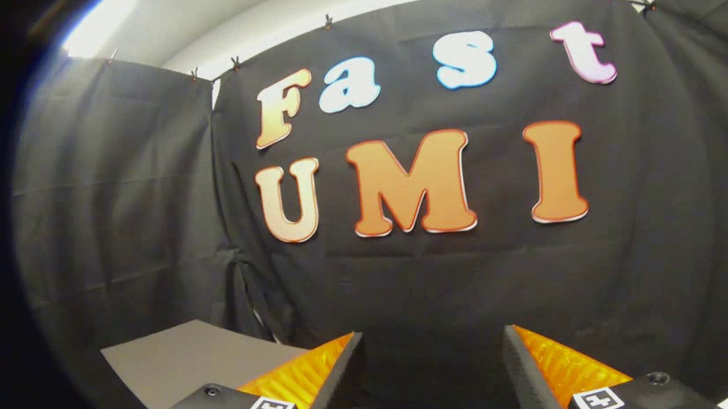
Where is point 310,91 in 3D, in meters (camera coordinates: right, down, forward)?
(-0.238, -0.517, 1.085)

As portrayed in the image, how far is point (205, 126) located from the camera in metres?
1.329

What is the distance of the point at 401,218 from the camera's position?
34.84 inches

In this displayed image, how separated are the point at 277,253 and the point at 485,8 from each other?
1373mm

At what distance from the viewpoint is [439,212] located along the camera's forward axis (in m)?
0.826

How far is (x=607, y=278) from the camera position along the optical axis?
584mm

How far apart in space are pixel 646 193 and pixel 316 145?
3.648ft

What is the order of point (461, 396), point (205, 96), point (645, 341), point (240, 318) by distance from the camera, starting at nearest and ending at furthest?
point (645, 341) → point (461, 396) → point (240, 318) → point (205, 96)

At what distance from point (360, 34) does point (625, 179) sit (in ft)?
3.663

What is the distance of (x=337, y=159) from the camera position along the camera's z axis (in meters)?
1.000

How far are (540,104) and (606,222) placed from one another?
1.444 feet

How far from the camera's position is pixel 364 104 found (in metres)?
0.962

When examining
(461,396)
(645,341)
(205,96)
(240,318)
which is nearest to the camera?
(645,341)

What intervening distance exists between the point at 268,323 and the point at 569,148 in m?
1.450

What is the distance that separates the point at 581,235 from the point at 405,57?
2.882ft

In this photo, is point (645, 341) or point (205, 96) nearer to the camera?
point (645, 341)

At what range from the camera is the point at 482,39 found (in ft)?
2.497

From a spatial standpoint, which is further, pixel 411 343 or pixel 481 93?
pixel 411 343

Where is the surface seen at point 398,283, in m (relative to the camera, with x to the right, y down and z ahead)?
(0.104, 0.294, 0.906)

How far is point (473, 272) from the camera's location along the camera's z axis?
0.784 metres

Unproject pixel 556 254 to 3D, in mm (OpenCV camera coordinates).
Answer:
(528, 158, 665)

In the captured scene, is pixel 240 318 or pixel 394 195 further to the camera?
pixel 240 318

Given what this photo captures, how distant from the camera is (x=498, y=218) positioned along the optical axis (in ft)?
2.447
